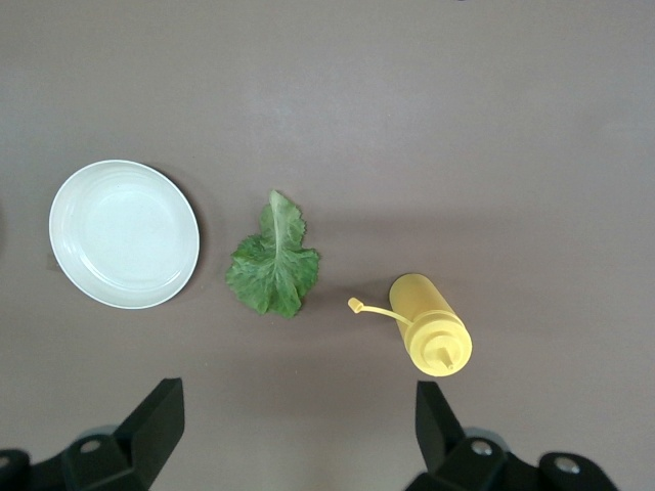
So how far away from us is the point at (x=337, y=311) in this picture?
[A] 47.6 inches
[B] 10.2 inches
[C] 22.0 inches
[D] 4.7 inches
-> [C]
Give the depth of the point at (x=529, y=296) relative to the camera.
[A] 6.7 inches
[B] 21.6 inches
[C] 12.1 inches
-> [B]
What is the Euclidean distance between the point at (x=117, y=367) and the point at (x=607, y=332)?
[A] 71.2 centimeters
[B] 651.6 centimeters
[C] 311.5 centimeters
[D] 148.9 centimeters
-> [A]
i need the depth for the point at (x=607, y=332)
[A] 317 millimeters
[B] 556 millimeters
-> [B]
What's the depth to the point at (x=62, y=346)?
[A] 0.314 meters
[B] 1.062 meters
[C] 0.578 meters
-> [C]
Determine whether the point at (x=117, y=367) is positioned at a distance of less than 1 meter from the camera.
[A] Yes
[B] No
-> [A]
